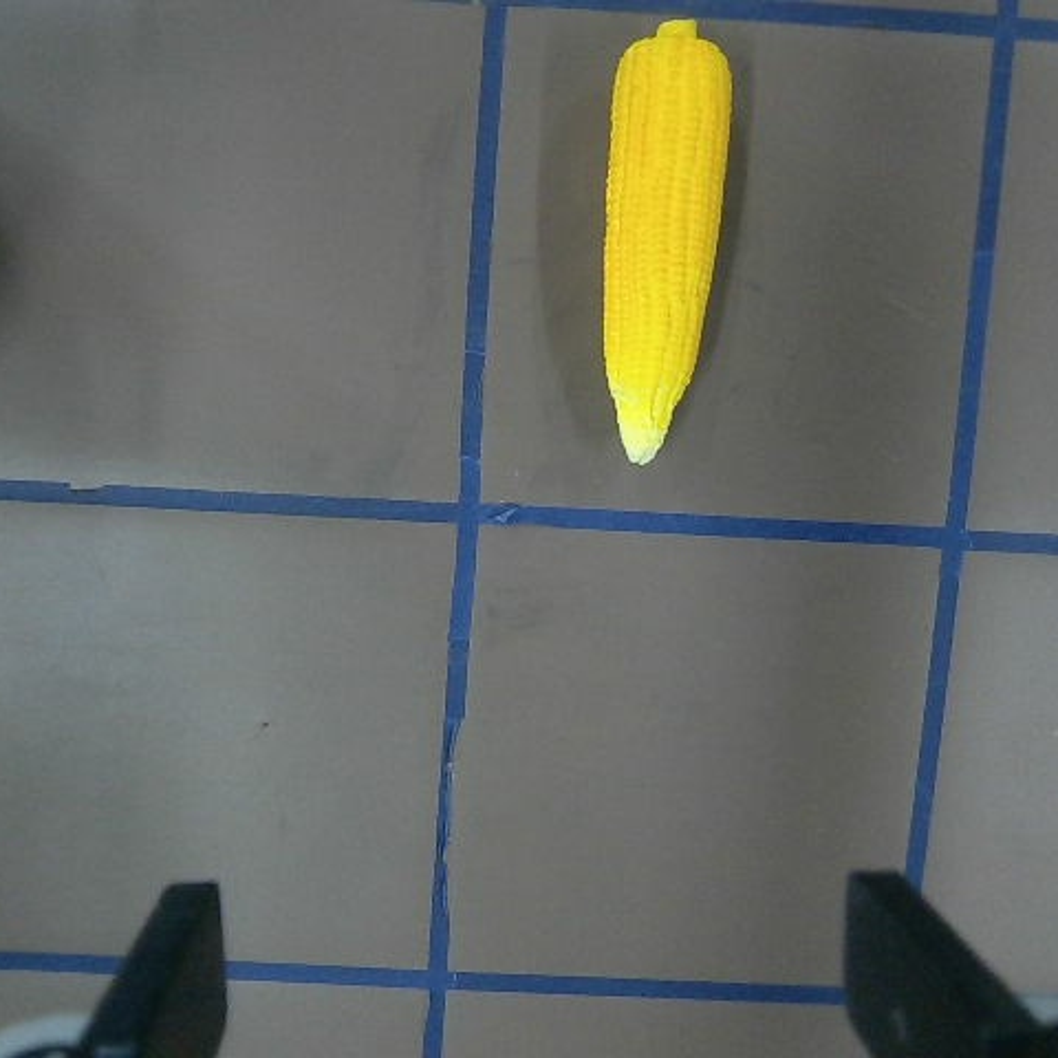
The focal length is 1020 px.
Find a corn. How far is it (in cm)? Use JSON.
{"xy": [664, 232], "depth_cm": 43.4}
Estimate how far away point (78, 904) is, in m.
0.512
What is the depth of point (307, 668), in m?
0.499
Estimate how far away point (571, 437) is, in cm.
48.8
